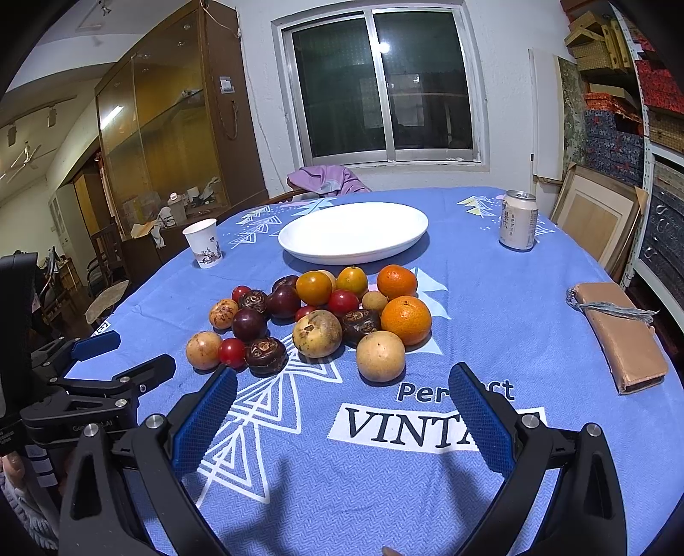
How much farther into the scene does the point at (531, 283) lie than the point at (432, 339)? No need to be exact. By about 44 mm.
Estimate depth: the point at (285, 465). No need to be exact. The depth is 152 mm.
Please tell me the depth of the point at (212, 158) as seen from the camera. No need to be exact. 1125 mm, roughly.
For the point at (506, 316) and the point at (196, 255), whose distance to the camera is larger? I think the point at (196, 255).
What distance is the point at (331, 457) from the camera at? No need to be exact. 155 mm.
